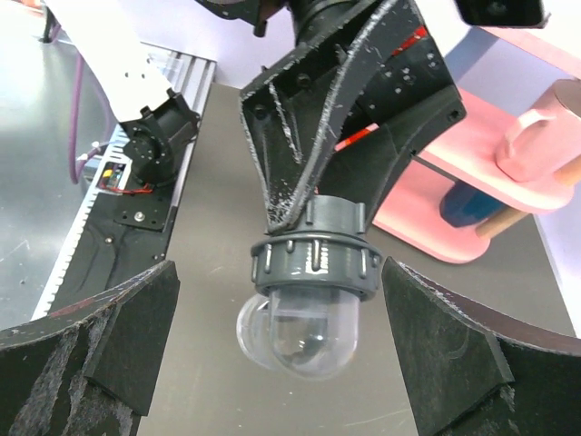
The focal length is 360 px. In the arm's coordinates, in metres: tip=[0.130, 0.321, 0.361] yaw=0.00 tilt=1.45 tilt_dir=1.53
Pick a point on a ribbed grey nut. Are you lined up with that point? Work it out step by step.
Ribbed grey nut: pixel (325, 252)
Where the gripper would land, going straight down: (270, 286)
Error right in the picture: about 0.020 m
Error up in the picture: about 0.012 m
Picture right, in the arm's axes = (cos(yaw), sin(yaw)) = (cos(0.00), sin(0.00)) = (1.000, 0.000)
Picture up, in the arm's axes = (-sin(yaw), cos(yaw)) = (0.000, 1.000)
Move = error right * picture right + error up * picture up = 0.020 * (1.000, 0.000) + 0.012 * (0.000, 1.000) = (0.020, 0.012) m
Goal = tip + move = (0.130, 0.321) + (0.020, 0.012) = (0.150, 0.333) m
Length of the move = sqrt(0.020^2 + 0.012^2) = 0.023 m
Lined up (within 0.02 m)? 0.023 >= 0.02, so no
